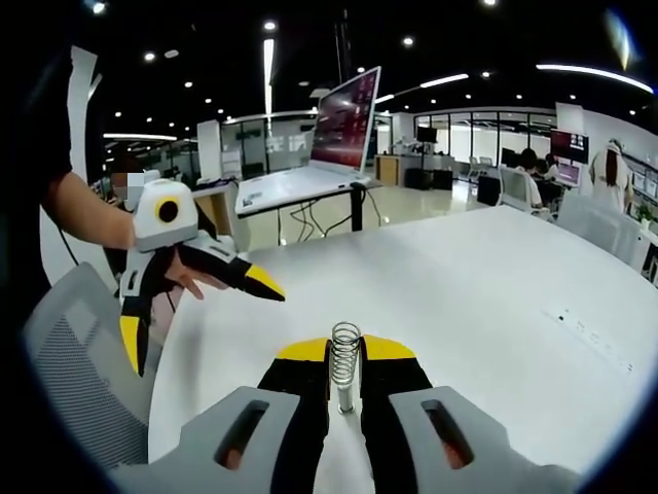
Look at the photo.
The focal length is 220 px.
depth of the point at (282, 346) = 0.25 metres.
the point at (329, 86) observed depth = 4.09 metres.
dist the point at (202, 168) to the point at (255, 305) = 5.65 metres.
farther from lens, the point at (202, 168) or the point at (388, 127) = The point at (388, 127).
farther one between the point at (355, 130) and the point at (473, 143) = The point at (473, 143).
